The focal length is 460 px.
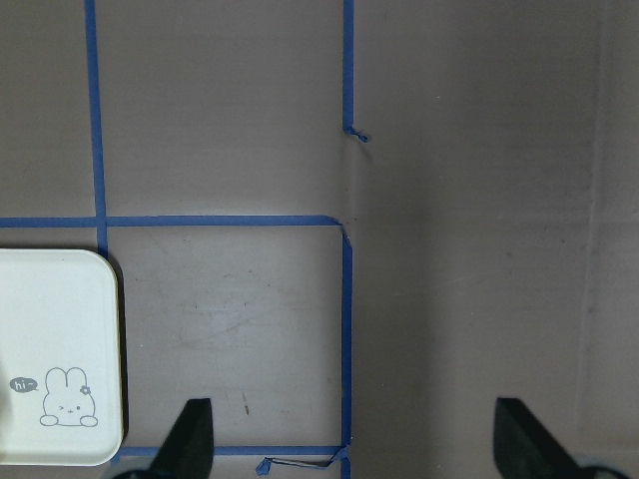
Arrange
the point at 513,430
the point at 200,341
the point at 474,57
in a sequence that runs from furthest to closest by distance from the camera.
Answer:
the point at 200,341 → the point at 474,57 → the point at 513,430

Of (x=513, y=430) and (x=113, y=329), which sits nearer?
(x=513, y=430)

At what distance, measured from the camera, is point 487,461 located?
48.3 centimetres

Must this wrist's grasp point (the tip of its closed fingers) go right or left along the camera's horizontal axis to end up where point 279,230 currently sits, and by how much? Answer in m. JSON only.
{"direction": "left", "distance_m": 0.055}

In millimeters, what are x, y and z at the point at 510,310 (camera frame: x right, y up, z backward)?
(189, -70, -465)

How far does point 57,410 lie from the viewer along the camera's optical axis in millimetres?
474

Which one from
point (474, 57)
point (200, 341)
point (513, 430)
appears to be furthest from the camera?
point (200, 341)

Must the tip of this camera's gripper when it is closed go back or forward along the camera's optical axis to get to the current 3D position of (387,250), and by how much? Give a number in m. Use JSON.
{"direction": "forward", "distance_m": 0.297}

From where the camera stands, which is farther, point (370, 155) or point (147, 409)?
point (147, 409)

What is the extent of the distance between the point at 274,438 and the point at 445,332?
20.8cm

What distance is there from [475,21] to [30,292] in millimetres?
505

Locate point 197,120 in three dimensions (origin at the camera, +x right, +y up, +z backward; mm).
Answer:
(-119, 116, -442)

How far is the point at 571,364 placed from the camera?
0.471 metres

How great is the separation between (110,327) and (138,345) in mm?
33

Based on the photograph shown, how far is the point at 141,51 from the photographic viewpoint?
1.425 feet

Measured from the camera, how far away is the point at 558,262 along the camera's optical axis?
0.459 m

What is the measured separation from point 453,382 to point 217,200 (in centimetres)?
30.1

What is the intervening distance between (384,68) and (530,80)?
13.9 centimetres

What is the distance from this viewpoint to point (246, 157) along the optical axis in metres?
0.446

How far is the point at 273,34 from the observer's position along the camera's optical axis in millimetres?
433

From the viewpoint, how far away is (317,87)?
43.9 cm

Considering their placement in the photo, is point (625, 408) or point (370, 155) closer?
point (370, 155)

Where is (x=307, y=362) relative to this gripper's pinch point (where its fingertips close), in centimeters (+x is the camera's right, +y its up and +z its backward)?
(-2.8, -6.6, -31.0)

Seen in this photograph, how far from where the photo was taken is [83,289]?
0.459 meters

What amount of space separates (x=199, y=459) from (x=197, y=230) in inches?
13.59

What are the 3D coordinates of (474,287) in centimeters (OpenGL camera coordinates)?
(15.2, -4.6, -46.2)

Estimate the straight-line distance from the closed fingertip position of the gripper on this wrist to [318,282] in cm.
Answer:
30.2
